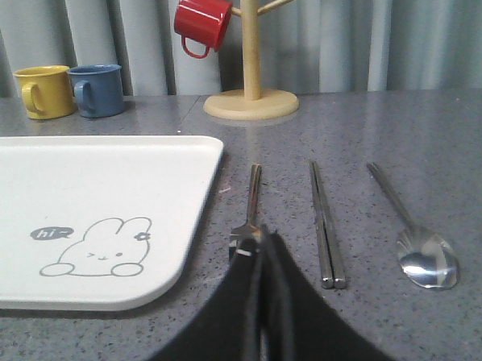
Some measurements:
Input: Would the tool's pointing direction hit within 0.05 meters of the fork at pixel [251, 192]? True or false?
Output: false
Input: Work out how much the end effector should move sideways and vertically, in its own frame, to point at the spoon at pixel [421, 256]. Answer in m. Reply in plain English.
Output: It's 0.107 meters to the right and 0.084 meters down in the gripper's frame.
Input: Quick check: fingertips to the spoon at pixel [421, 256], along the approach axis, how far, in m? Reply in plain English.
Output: Roughly 0.130 meters ahead of the tips.
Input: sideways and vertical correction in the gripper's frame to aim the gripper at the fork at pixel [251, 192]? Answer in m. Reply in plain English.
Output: Aligning the claw with the fork at pixel [251, 192] in the tool frame takes 0.008 meters to the left and 0.084 meters down.
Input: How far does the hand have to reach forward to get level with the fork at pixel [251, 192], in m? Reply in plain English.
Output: 0.226 meters more.
